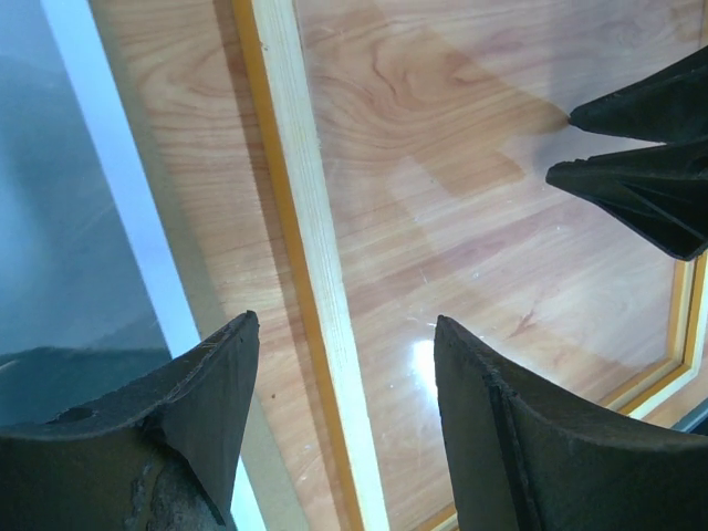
(1) Determine whether the gripper is lined up with the pane located at (449, 82) to a tolerance of 2 cm. (Y/N)
Solution: N
(2) I need the approach-axis distance from the fingertips to the pane located at (449, 82). Answer in cm. Round it.
Solution: 13 cm
